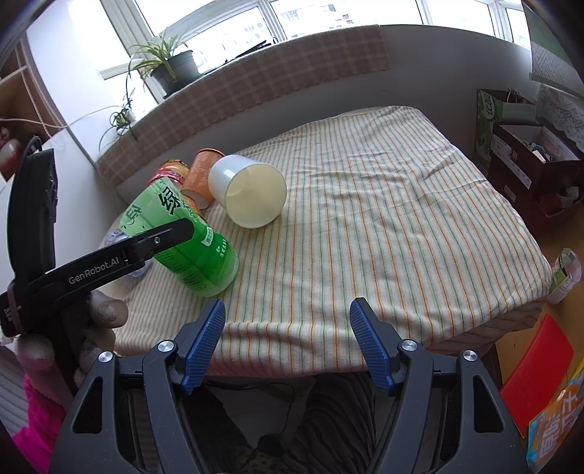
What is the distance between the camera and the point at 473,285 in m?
0.131

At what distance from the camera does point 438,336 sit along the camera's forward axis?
4.92 inches

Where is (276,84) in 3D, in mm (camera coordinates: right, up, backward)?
(-27, 366, -426)

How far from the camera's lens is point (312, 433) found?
0.834ft

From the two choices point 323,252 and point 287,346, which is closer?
point 287,346

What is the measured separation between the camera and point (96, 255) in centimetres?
8.6

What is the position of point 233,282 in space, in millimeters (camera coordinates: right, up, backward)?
(-56, -41, -227)

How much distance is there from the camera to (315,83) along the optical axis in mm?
423

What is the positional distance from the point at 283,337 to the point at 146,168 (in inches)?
26.52

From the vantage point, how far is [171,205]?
0.156m

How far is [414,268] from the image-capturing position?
16.3 centimetres

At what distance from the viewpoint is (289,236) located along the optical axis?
24.0 centimetres

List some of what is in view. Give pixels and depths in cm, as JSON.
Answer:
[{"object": "striped bench", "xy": [383, 226], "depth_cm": 19.9}]

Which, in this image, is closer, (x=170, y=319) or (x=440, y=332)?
(x=440, y=332)

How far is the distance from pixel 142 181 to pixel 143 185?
1.4 centimetres

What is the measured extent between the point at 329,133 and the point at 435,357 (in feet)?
1.211

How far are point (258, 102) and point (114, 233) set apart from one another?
0.425m

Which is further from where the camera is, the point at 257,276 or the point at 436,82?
the point at 436,82
